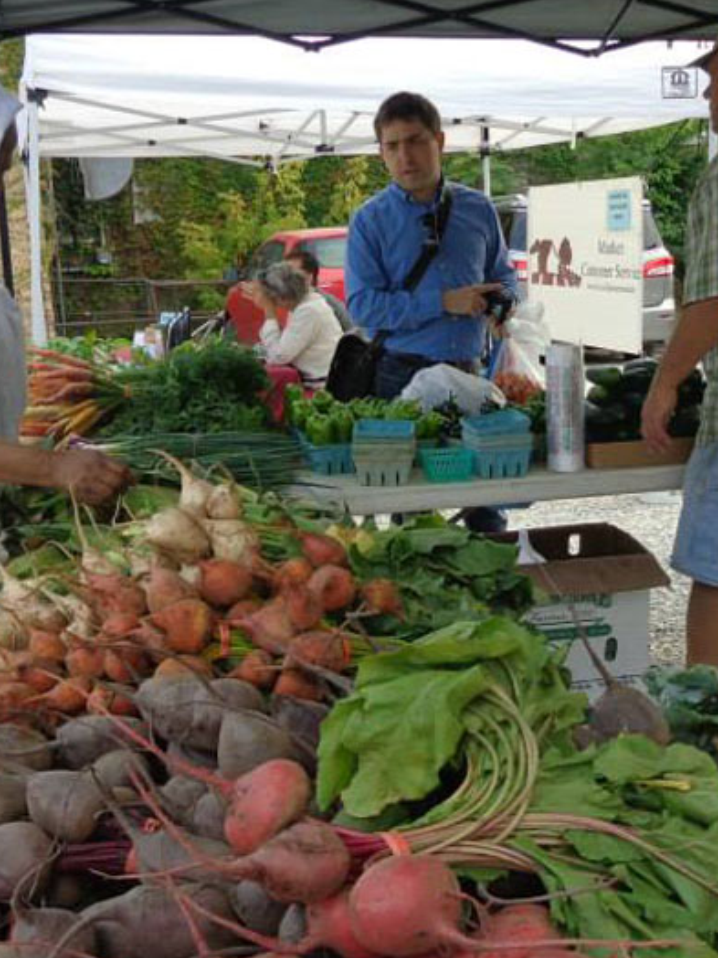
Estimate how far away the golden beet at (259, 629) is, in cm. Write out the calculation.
Opposite edges: (230, 620), (296, 620)
Physical size ≈ 10.0 cm
Size in the image = 296 − 230 = 66 px
Focal length ≈ 1070 px
Depth = focal length × physical size / size in the image = 1070 × 10.0 / 66 = 162.1 cm
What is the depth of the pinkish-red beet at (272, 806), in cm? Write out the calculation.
Opposite edges: (223, 829), (306, 772)
Physical size ≈ 10.6 cm
Size in the image = √((306 − 223)² + (829 − 772)²) = 101 px
Depth = focal length × physical size / size in the image = 1070 × 10.6 / 101 = 112.3 cm
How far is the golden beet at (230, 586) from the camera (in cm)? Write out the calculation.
Opposite edges: (199, 583), (255, 583)
Physical size ≈ 9.3 cm
Size in the image = 255 − 199 = 56 px
Depth = focal length × physical size / size in the image = 1070 × 9.3 / 56 = 177.7 cm
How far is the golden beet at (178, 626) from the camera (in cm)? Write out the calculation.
Opposite edges: (153, 624), (213, 624)
Physical size ≈ 9.4 cm
Size in the image = 213 − 153 = 60 px
Depth = focal length × physical size / size in the image = 1070 × 9.4 / 60 = 167.6 cm
